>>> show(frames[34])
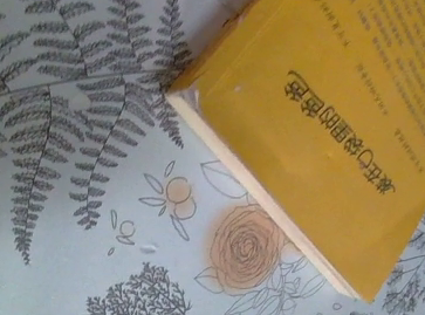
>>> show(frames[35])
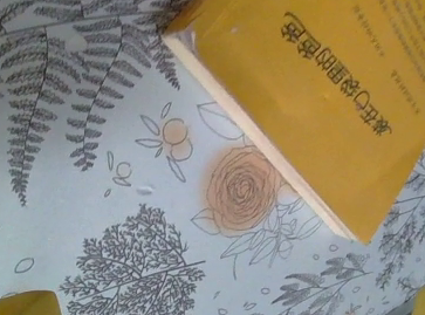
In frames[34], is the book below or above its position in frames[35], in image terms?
below
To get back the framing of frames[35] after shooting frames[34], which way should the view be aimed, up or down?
down
